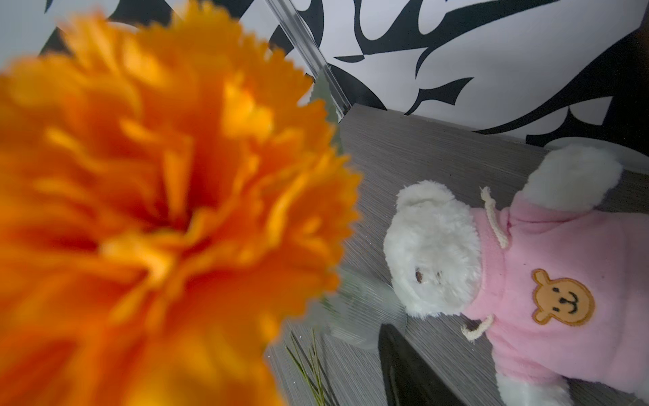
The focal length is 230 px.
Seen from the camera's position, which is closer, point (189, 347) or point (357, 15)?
point (189, 347)

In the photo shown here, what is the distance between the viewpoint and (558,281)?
0.550 feet

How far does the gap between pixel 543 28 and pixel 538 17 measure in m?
0.012

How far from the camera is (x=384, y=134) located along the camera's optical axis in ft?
1.531

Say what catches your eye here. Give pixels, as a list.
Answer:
- orange marigold (158,210)

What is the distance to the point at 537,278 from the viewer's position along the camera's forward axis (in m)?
0.175

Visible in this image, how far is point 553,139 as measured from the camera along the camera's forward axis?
288mm

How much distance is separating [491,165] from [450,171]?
4.9 cm

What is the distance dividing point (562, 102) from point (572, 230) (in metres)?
0.168

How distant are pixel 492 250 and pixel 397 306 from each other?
0.122 meters

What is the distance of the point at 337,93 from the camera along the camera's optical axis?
584 millimetres

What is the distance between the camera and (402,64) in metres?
0.376

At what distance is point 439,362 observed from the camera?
0.838ft

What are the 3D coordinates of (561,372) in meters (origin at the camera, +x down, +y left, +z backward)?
(0.119, -0.191, -0.174)

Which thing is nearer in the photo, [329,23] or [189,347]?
[189,347]

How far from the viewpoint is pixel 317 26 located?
456mm

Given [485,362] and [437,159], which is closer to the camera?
[485,362]

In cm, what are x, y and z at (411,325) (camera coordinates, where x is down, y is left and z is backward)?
(14.3, -12.5, -28.7)
